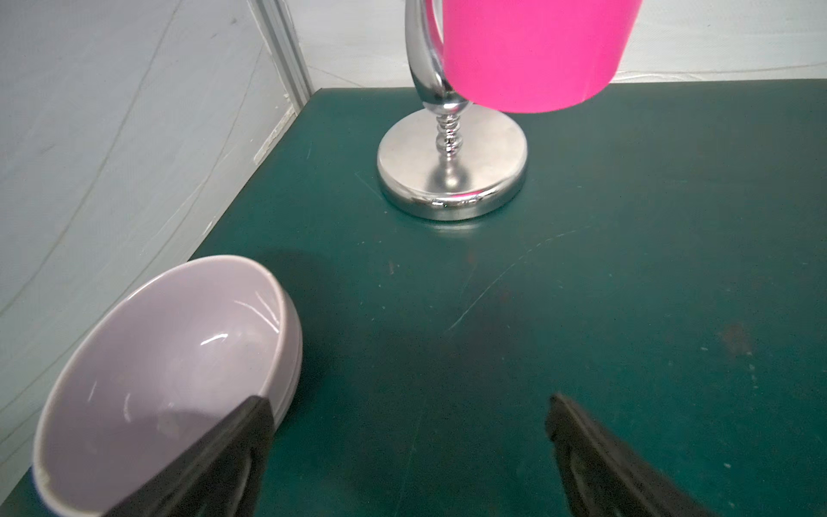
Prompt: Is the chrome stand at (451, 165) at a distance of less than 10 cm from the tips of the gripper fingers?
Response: nope

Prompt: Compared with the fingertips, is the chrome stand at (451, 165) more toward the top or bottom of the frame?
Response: top

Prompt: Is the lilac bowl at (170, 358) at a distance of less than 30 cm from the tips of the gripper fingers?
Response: yep

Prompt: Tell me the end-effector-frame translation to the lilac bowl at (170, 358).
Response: 14.8 cm to the left; 4.9 cm down; 7.0 cm forward

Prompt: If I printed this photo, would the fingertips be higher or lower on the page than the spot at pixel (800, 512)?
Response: higher

